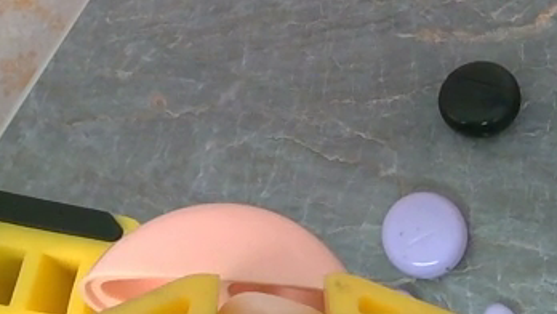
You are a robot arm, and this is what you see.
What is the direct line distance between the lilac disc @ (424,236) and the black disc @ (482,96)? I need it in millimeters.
Around 91 millimetres.
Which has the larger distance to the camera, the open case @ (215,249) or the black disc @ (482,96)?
The black disc.
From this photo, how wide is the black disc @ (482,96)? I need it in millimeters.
Around 49 millimetres.
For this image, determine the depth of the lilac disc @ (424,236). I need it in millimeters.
Around 356 millimetres.
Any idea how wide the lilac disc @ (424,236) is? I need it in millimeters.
Around 49 millimetres.
